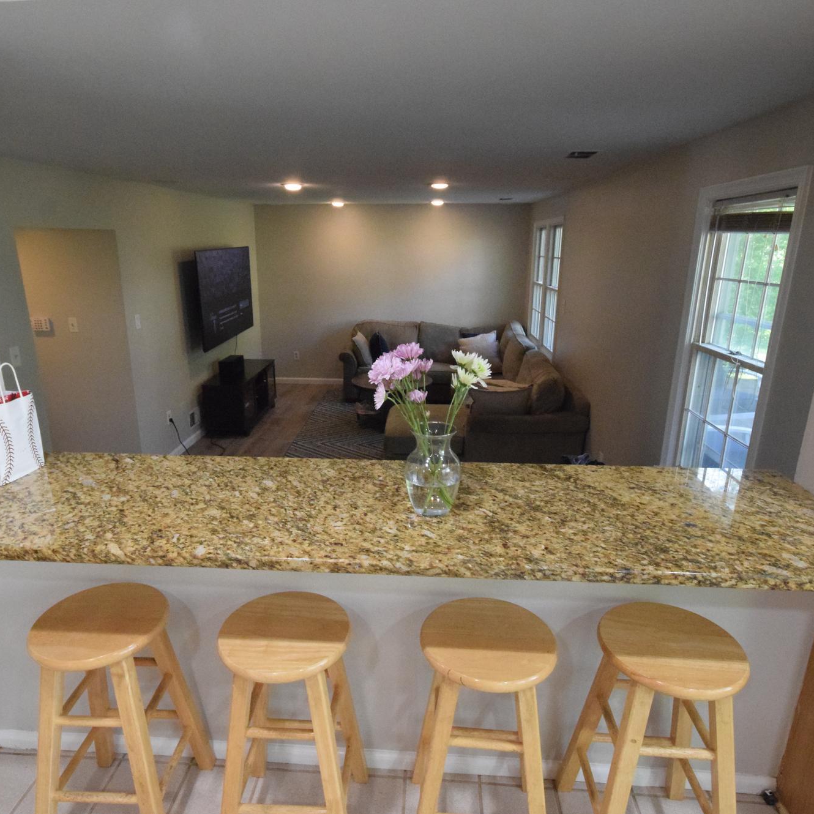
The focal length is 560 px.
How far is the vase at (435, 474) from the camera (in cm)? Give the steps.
Edge pixels: (432, 420), (432, 516)
Physical span ≈ 23.9 cm
Span in the image = 516 − 420 = 96 px
Depth = focal length × physical span / span in the image = 560 × 23.9 / 96 = 139.4 cm
